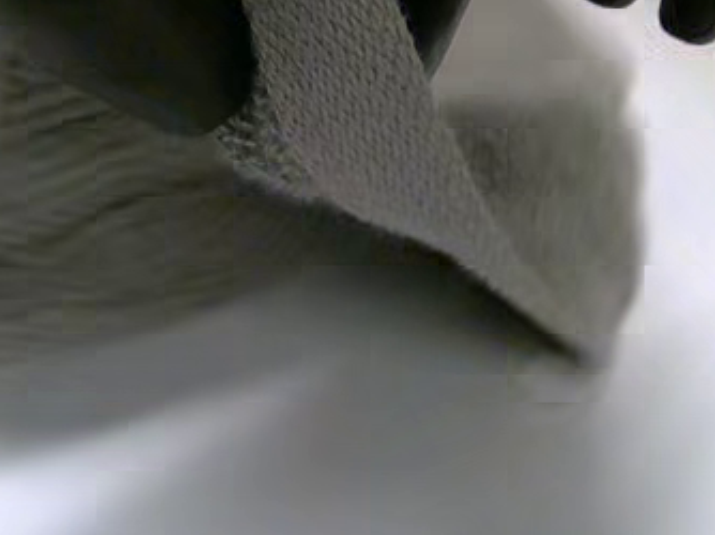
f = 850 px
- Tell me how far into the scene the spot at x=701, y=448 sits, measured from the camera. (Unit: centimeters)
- 28.3cm.
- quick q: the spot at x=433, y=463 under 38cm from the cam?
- Yes.
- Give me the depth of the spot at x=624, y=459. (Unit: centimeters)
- 27.3cm.
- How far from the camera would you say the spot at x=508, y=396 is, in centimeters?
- 28.1cm.
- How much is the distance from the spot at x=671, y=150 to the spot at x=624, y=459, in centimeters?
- 20.1cm.
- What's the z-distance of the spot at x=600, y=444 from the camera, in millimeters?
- 275mm.
